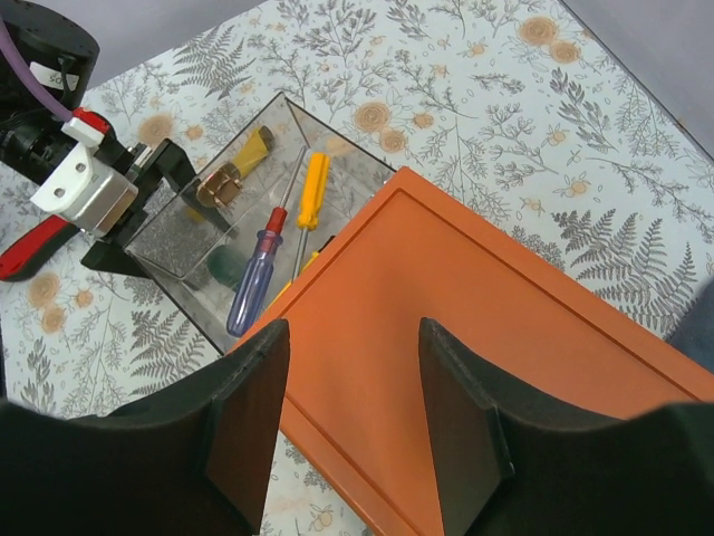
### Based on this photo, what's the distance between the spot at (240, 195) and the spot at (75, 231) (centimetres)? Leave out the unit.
26.5

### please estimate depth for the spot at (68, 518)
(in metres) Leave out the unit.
0.042

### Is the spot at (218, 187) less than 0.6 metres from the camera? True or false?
True

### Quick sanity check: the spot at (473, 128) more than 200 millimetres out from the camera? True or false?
True

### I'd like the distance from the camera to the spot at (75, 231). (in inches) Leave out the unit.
19.2

